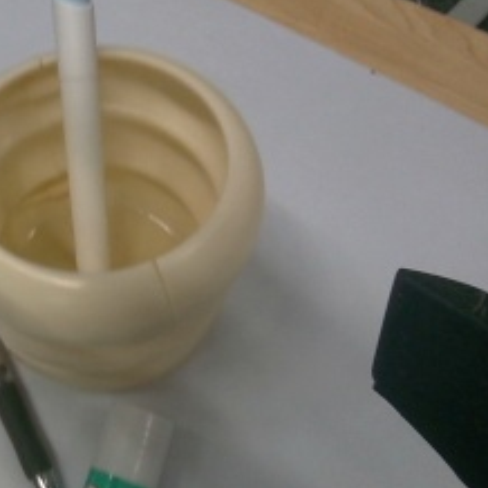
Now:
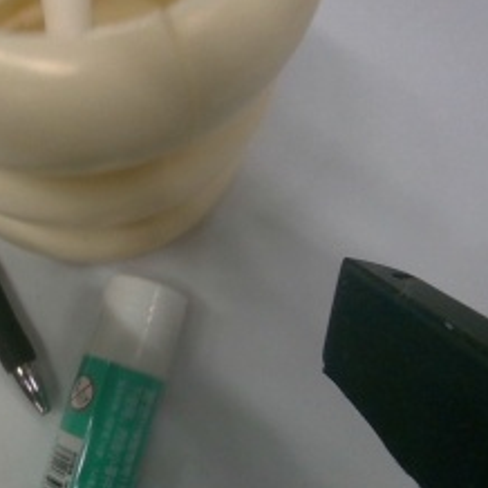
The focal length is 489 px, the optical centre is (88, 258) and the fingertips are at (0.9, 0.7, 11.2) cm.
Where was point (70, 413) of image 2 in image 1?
out of view
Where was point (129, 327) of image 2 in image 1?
[128, 449]
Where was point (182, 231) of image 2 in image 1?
[170, 367]
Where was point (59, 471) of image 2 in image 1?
out of view
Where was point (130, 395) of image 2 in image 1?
out of view
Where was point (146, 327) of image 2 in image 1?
[142, 448]
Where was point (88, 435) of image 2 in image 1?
out of view
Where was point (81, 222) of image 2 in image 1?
[93, 370]
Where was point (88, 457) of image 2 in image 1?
out of view
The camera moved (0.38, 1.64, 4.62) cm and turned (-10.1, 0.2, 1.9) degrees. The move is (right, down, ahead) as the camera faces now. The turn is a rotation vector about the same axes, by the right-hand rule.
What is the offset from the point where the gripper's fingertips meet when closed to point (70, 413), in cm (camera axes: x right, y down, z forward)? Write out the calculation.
Match in image 1: out of view, so can't triangulate
Depth by eye ≈ 13.6 cm
Right of the camera = (x - centre x) · depth / focal length = (70 - 88) · 13.6 / 489 = -0.5 cm
Down from the camera = (y - centre y) · depth / focal length = (413 - 258) · 13.6 / 489 = 4.3 cm
Offset = (right, down, depth) - fingertips = (-0.5, 4.3, 13.6) - (0.9, 0.7, 11.2) = (-1.4, 3.6, 2.4) cm
Would closing now pinch that exact spot? no
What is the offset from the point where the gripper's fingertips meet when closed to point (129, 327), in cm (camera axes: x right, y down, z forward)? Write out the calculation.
Match in image 1: (128, 449)
Lens distortion: small
Without the rotation = (128, 449) rotated by (10.1, -0.2, -1.9) degrees = (129, 354)
Parallax in y = 354 - 327 = 27 px
Pixels from centre = 354 - 258 = 96 px
Depth = (focal length · move down - pixels from centre · move ahead) / parallax = (489 · 1.64 - 96 · 4.62) / 27 = (801.96 - 443.52) / 27 = 358.44 / 27 = 13.3 cm
Right of the camera = (x - centre x) · depth / focal length = (129 - 88) · 13.3 / 489 = 1.1 cm
Down from the camera = (y - centre y) · depth / focal length = (327 - 258) · 13.3 / 489 = 1.9 cm
Offset = (right, down, depth) - fingertips = (1.1, 1.9, 13.3) - (0.9, 0.7, 11.2) = (0.2, 1.2, 2.1) cm
Would closing now pinch that exact spot? no
